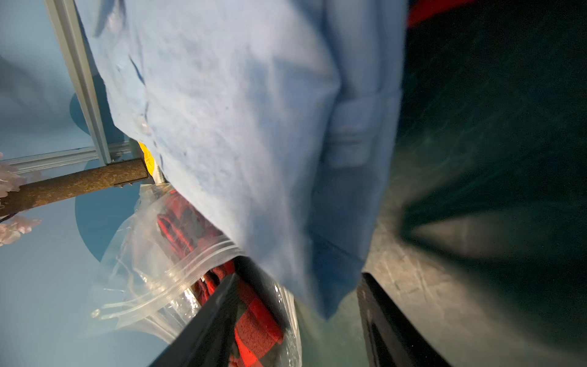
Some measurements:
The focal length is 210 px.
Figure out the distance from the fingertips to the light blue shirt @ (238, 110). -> about 3.1 inches
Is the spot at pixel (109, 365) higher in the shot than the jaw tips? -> no
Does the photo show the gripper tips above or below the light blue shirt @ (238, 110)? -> below
